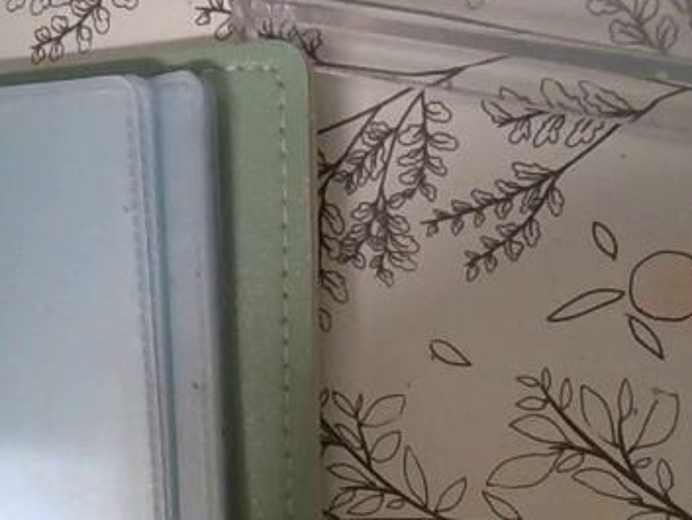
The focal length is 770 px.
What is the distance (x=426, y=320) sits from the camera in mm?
102

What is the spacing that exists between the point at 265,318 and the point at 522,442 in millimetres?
37

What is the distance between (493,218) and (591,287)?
1.5cm

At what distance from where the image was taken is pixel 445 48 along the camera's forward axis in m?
0.101

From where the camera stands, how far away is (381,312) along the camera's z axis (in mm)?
103

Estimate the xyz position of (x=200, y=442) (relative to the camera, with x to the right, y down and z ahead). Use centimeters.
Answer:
(-2.0, 2.5, 10.1)

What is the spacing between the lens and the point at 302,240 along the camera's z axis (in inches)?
4.07

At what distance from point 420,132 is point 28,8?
2.39 inches

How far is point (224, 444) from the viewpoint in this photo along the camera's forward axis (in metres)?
0.102

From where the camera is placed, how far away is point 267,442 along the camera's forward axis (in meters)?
0.103

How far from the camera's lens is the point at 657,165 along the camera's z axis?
0.098m

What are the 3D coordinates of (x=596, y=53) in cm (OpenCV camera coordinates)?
(3.0, -2.5, 9.8)

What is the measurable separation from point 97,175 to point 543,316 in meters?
0.062

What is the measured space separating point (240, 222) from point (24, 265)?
3.1 centimetres

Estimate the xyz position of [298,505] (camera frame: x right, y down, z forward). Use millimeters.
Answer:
(-6, 33, 102)

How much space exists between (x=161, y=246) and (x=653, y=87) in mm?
65

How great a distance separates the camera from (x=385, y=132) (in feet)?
0.339

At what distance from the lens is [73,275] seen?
104mm
